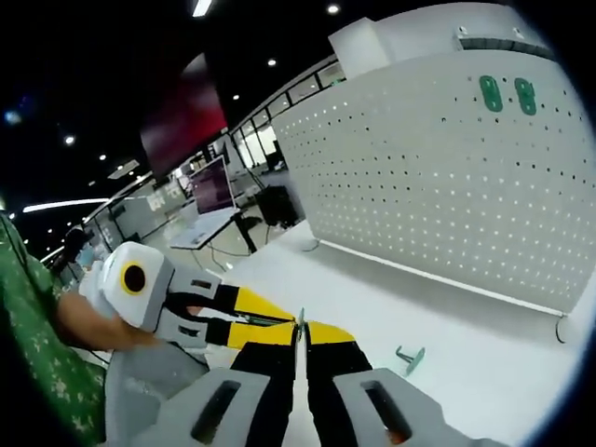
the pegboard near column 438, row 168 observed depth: 21.6 centimetres.
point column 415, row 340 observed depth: 22.7 centimetres.
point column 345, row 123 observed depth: 29.9 centimetres.
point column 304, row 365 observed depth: 25.8 centimetres.
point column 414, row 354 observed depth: 20.8 centimetres.
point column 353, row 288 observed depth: 38.0 centimetres.
